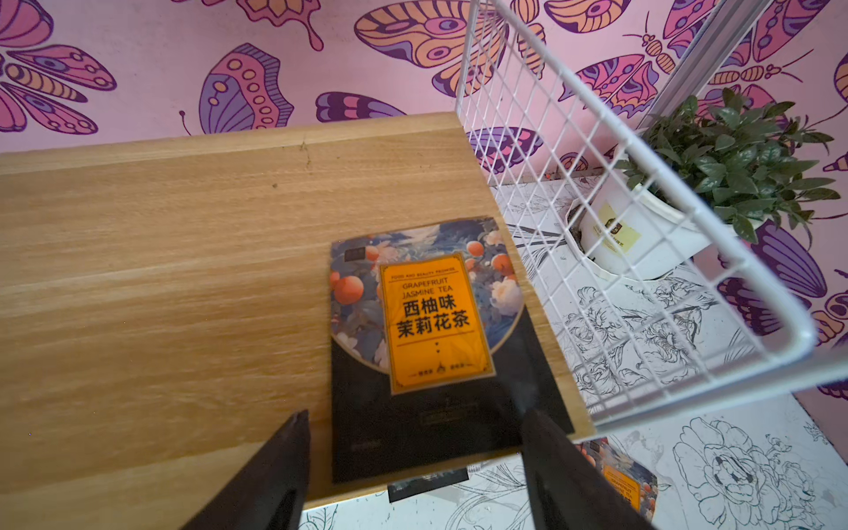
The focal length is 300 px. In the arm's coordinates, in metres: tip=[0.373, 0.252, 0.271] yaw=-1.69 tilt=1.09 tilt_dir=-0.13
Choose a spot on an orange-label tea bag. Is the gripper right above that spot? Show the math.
Orange-label tea bag: pixel (434, 328)
Where the gripper would land: (418, 432)
Error right in the image ≈ 0.006 m
Error up in the image ≈ 0.034 m
Image right, in the arm's axes = (cos(yaw), sin(yaw)) = (cos(-1.69), sin(-1.69)) = (-0.119, -0.993)
Image up, in the arm's axes = (-sin(yaw), cos(yaw)) = (0.993, -0.119)
Move = error right × image right + error up × image up = 0.006 × (-0.119, -0.993) + 0.034 × (0.993, -0.119) = (0.033, -0.010) m
Goal = tip + move = (0.373, 0.252) + (0.033, -0.010) = (0.406, 0.242) m
Distance to move = √(0.033² + (-0.010)²) = 0.034 m
Lined up (within 0.02 m)? 0.034 ≥ 0.02, so no
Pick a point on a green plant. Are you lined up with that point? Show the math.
Green plant: pixel (728, 151)
Where the gripper would land: (418, 432)
Error right in the image ≈ 0.315 m
Error up in the image ≈ 0.248 m
Image right, in the arm's axes = (cos(yaw), sin(yaw)) = (cos(-1.69), sin(-1.69)) = (-0.119, -0.993)
Image up, in the arm's axes = (-sin(yaw), cos(yaw)) = (0.993, -0.119)
Move = error right × image right + error up × image up = 0.315 × (-0.119, -0.993) + 0.248 × (0.993, -0.119) = (0.209, -0.342) m
Goal = tip + move = (0.373, 0.252) + (0.209, -0.342) = (0.582, -0.090) m
Distance to move = √(0.209² + (-0.342)²) = 0.401 m
Lined up (within 0.02 m)? 0.401 ≥ 0.02, so no
